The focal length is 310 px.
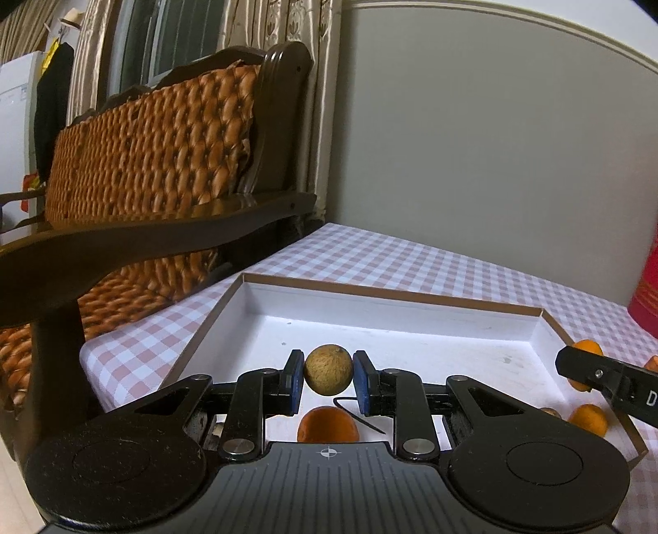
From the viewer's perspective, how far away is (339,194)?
683 mm

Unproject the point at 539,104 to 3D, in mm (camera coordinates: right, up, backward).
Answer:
(405, 345, -410)

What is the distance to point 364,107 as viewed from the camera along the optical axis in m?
0.581

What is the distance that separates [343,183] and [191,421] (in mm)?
657

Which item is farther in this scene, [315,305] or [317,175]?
[317,175]

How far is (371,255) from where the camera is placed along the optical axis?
50.5 centimetres

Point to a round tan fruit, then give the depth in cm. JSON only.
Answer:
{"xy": [328, 371], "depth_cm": 13.3}

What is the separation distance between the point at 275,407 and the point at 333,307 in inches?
7.78

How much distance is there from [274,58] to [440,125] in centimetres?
35.0

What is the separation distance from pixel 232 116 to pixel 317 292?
1.429 ft

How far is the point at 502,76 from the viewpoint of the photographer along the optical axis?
1.395 feet

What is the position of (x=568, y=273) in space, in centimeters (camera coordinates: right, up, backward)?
(49.2, 2.1, -48.9)

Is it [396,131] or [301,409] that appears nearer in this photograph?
[301,409]

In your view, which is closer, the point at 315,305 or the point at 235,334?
the point at 235,334

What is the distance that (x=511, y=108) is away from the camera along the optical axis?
44.3cm

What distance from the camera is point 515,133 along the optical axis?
459 millimetres

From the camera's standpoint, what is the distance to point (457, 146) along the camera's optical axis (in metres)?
0.526

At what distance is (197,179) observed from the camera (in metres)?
0.549
